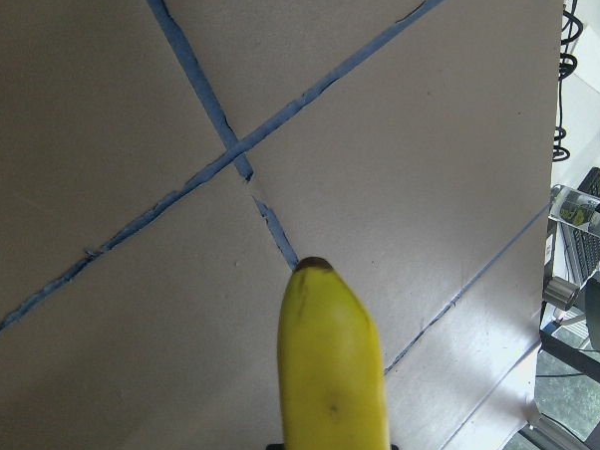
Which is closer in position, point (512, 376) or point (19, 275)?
point (19, 275)

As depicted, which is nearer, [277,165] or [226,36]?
[226,36]

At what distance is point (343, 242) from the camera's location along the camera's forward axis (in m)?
0.42

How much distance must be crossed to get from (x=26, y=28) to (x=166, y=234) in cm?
13.9

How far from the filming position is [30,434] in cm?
30.4

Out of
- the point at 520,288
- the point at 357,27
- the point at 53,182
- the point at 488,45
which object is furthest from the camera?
the point at 520,288

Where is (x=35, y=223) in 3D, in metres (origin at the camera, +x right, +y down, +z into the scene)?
(-0.143, -0.001, 0.250)

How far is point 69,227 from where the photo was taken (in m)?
0.26

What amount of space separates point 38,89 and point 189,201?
0.11 m

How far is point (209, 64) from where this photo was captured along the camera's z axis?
0.27m

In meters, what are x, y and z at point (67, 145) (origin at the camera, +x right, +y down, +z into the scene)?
(-0.122, -0.042, 0.244)

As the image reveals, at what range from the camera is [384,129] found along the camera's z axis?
1.290ft

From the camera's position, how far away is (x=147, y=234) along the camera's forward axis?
295 mm

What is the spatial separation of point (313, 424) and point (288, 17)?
24.3 cm

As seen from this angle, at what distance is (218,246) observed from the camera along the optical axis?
0.34 metres

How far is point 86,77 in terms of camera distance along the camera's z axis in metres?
0.24

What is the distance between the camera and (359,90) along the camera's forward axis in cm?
35.6

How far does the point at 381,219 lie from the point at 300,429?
1.021 feet

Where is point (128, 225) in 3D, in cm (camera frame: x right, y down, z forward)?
(-10.6, 0.0, 28.5)

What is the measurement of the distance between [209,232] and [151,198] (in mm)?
52

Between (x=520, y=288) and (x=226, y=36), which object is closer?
(x=226, y=36)

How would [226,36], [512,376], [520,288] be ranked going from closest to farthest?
[226,36] → [520,288] → [512,376]

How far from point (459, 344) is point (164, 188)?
1.859 feet
